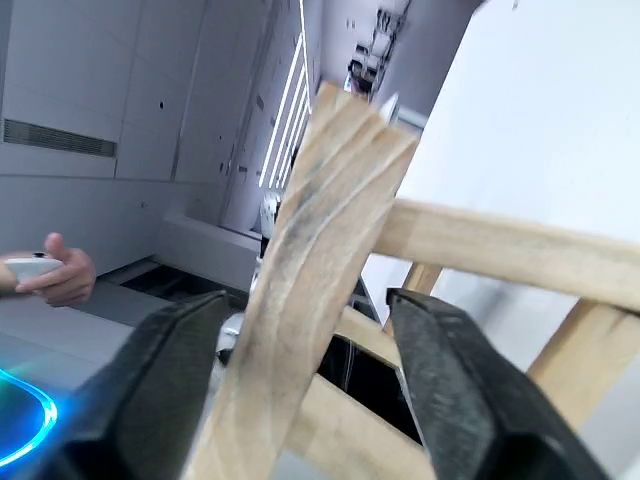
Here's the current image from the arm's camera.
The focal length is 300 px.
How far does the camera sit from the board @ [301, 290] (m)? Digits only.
0.10
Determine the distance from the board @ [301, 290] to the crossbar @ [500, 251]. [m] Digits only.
0.07
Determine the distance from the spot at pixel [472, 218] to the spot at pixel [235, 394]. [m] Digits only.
0.10
